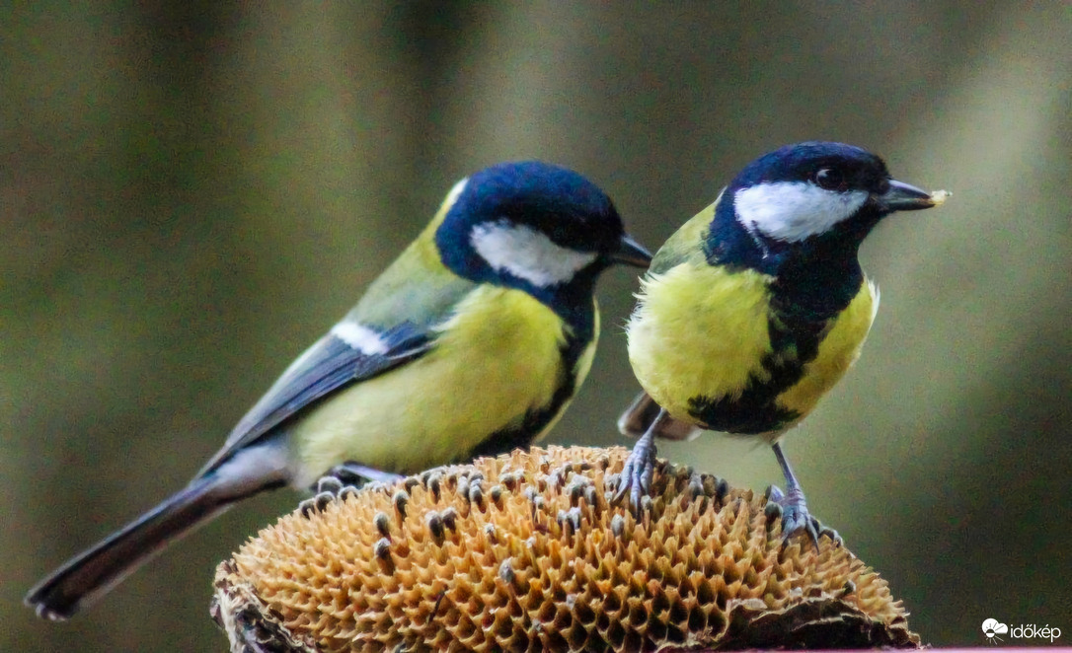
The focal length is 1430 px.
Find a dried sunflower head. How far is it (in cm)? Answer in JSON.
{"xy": [551, 565], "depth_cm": 21.3}
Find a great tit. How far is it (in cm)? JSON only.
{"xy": [412, 363], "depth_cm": 28.8}
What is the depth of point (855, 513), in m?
0.368
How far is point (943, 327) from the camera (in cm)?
36.2
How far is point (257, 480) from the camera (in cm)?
29.4
